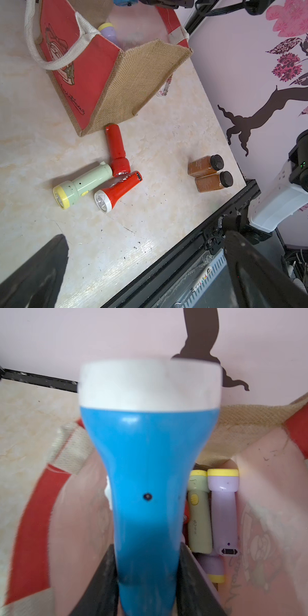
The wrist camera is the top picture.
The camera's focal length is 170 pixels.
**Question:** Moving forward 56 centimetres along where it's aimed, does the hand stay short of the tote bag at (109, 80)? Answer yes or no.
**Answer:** No

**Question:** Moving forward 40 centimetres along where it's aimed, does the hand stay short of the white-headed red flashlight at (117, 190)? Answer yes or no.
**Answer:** No

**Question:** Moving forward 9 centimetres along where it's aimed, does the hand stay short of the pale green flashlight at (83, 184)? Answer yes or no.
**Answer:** Yes

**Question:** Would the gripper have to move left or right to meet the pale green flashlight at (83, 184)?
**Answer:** From what I can see, left.

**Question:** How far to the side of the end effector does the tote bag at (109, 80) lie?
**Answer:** 55 millimetres left or so.

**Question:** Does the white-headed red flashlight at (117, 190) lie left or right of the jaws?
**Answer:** My answer: left.

